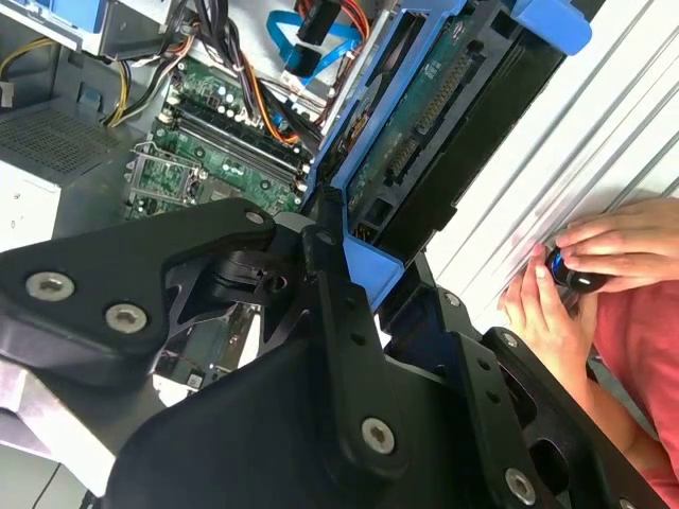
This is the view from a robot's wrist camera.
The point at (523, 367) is 36.2 cm above the work surface.
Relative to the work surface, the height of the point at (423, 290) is 33.8 cm.
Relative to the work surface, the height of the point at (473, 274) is 0.0 cm.
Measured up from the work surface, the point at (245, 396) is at 39.4 cm.
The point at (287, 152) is 2.2 cm above the work surface.
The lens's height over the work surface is 44.1 cm.
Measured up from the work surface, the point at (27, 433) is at 39.8 cm.
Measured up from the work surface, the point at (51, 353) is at 39.7 cm.
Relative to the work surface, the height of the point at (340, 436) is 40.2 cm.
